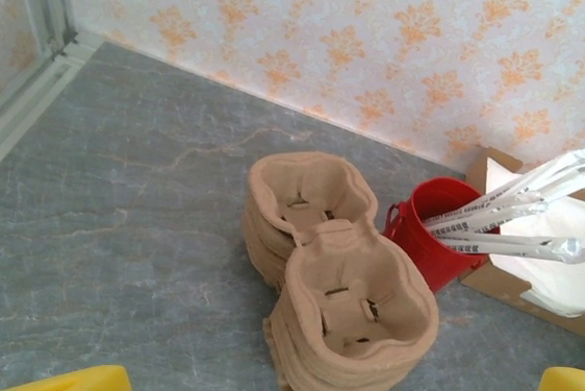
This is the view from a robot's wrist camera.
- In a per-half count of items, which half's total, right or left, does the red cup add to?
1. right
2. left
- 1.
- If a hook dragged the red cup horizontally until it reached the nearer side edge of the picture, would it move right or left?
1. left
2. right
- 2.
